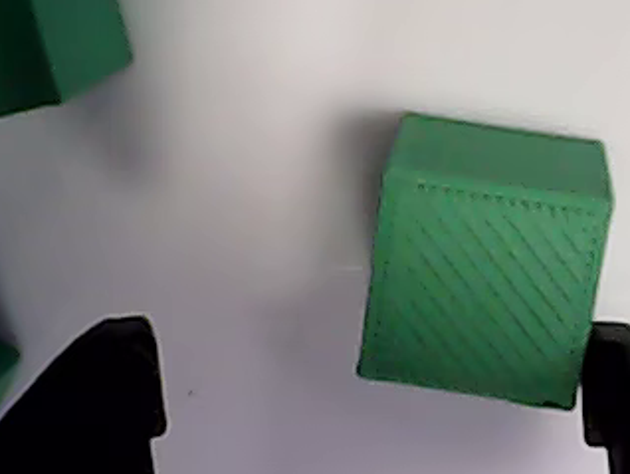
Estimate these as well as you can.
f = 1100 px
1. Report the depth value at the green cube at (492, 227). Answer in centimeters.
approx. 9.1 centimeters
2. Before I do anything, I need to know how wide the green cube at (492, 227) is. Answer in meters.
approx. 0.019 meters
